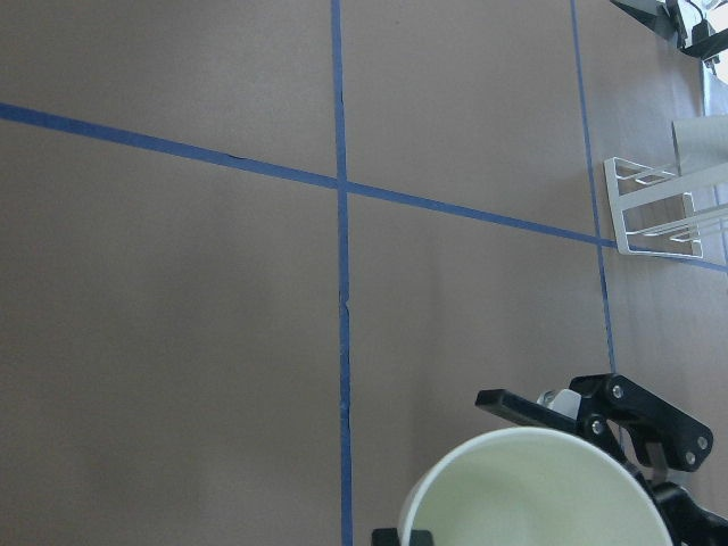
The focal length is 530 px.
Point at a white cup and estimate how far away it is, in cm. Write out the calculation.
Pixel: (524, 486)
Opposite edges: (415, 486), (639, 486)
Apparent size = 639 − 415 = 224 px
Actual size ≈ 9.1 cm
Depth = focal length × actual size ÷ apparent size = 530 × 9.1 ÷ 224 = 21.5 cm
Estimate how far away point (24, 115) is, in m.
0.322
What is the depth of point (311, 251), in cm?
42.6
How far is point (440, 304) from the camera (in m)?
0.500
